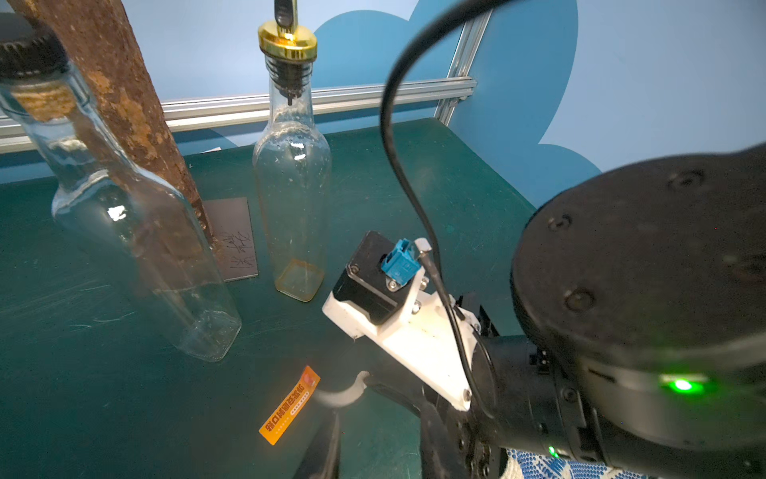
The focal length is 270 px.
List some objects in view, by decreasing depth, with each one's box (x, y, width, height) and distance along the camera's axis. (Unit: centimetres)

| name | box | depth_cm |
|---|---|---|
| brown flat card | [203, 197, 55, 84] | 39.0 |
| white curved plastic piece | [314, 371, 55, 37] | 29.9 |
| clear glass bottle | [253, 22, 79, 280] | 20.5 |
| brown wooden post | [8, 0, 205, 244] | 17.4 |
| clear glass bottle | [0, 14, 241, 347] | 16.1 |

